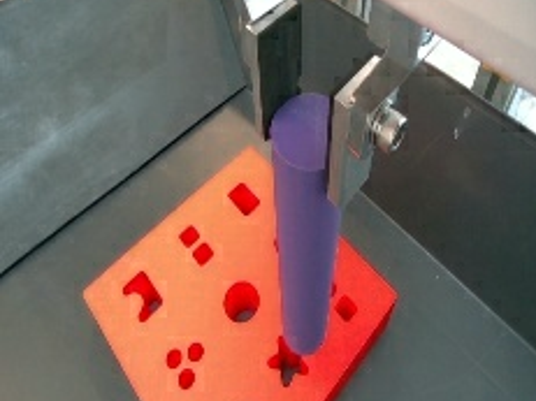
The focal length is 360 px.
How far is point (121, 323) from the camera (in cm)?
34.8
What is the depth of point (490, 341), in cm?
39.4
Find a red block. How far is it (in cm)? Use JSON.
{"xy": [191, 314], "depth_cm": 35.4}
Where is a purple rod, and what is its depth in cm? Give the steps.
Location: (307, 225)
Opposite edges: (276, 225), (338, 222)
Size in the image = √((338 - 276)² + (225 - 222)²) = 62 px
Actual size ≈ 2.9 cm
Distance from the camera = focal length × actual size / size in the image = 360 × 2.9 / 62 = 16.8 cm
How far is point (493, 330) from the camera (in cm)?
40.0
